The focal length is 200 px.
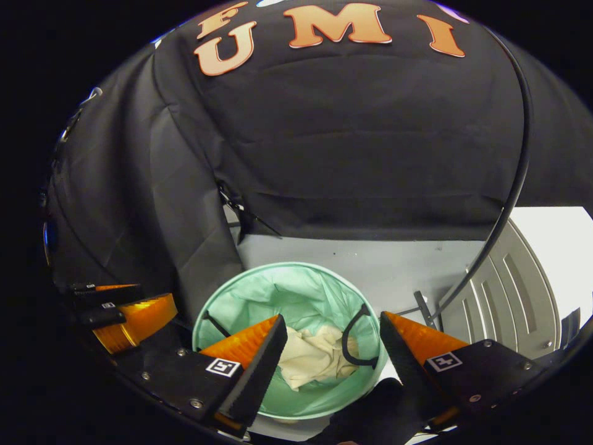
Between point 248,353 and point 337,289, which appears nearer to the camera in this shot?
point 248,353

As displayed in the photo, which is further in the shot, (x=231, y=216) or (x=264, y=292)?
(x=231, y=216)

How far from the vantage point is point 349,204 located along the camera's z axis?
984 mm

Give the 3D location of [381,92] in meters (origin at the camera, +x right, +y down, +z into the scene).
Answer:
(0.297, -0.571, 0.547)

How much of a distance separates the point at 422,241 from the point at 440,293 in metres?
0.354

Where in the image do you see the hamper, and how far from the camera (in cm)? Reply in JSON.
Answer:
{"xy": [249, 296], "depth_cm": 45.5}

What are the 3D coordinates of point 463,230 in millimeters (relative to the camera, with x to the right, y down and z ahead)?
(931, 44, 821)

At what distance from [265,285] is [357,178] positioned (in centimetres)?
68.8

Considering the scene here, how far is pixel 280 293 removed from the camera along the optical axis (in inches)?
18.83

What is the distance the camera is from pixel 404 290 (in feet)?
2.419

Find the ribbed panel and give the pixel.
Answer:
[511,278]

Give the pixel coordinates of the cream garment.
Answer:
(315, 357)

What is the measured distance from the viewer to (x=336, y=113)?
0.681 metres

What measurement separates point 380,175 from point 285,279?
0.688 metres

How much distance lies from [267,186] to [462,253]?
1.136 m

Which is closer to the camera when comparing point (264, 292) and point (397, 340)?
point (397, 340)

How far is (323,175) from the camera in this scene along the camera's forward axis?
2.997 feet

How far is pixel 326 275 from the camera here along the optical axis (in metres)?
0.382

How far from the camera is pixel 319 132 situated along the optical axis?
30.26 inches

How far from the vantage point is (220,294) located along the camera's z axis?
0.419 m
